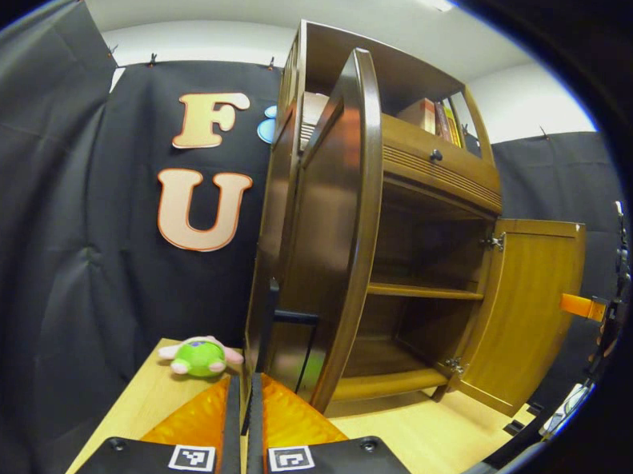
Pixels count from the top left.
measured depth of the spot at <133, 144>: 69.5 centimeters
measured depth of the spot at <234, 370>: 59.5 centimeters
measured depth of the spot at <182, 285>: 78.8 centimeters
